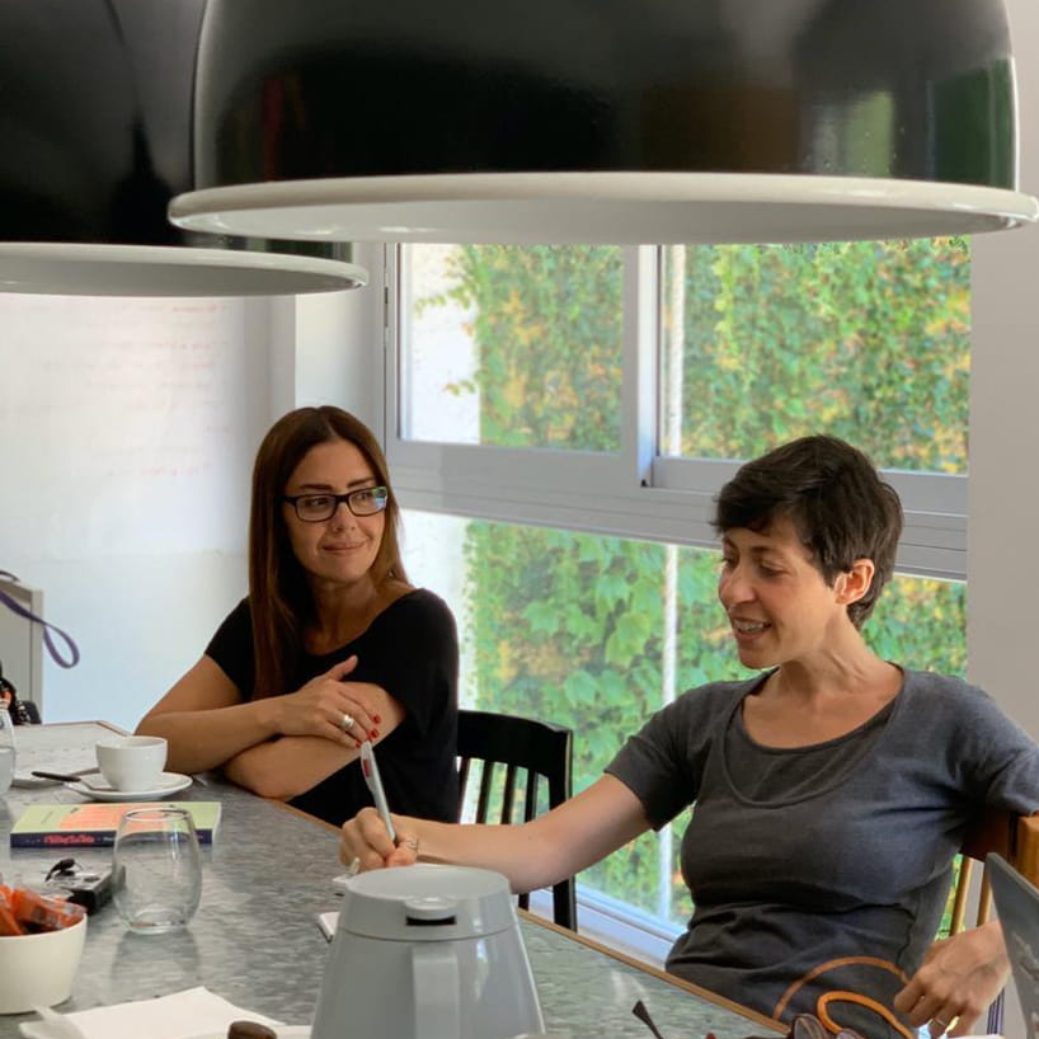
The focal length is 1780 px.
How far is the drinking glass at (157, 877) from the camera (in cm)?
171.4
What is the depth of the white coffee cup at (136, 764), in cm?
237.1
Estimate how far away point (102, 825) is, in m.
2.127
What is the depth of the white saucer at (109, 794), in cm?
238.5
